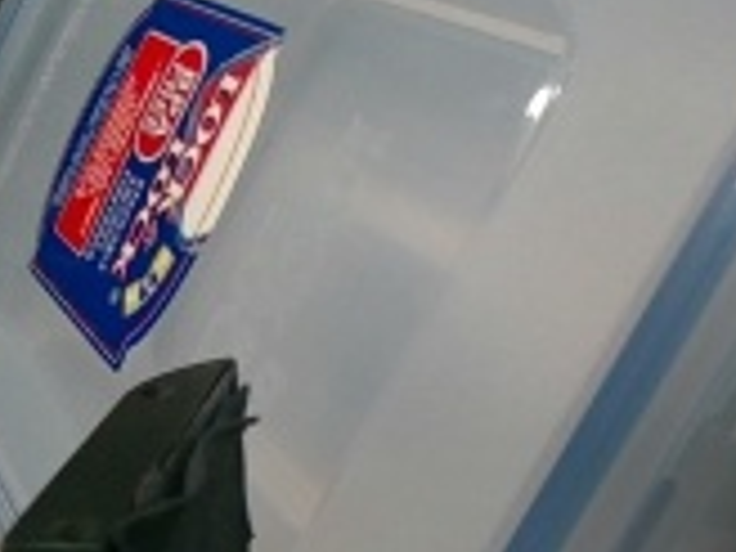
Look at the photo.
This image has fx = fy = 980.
Camera-wise, the point at (199, 486) or the point at (136, 87), which is closer? Answer in a sentence.
Answer:
That's the point at (199, 486).
The point at (118, 20) and the point at (563, 253): which of them is farther from the lens? Tell me briefly.
Answer:
Farther: the point at (118, 20)
At what distance from the camera does the point at (612, 11) appear? In cm, please. Answer in a sentence.
Answer:
The camera is 9.8 centimetres from the point at (612, 11).
How far does the point at (464, 60) lie from the point of view of this shot? In cm, please. Tell me briefly.
Answer:
About 11.0 centimetres.
